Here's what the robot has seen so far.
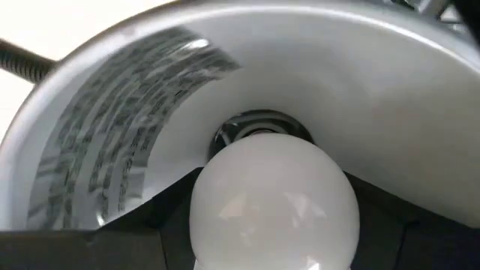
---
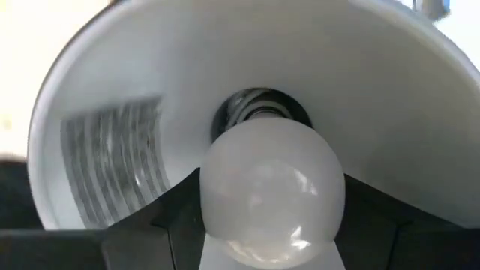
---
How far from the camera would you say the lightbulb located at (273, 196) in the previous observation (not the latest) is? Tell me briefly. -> Its depth is about 2.6 in.
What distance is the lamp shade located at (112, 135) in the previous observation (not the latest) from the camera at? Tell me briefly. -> 3.4 in from the camera.
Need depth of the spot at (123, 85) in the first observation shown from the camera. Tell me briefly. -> About 2.9 in from the camera.
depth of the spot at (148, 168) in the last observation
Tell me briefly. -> That's 4.7 in.
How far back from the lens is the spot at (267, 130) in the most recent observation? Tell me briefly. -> I'd estimate 3.1 in.
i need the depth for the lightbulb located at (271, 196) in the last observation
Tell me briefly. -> It's roughly 2.9 in from the lens.
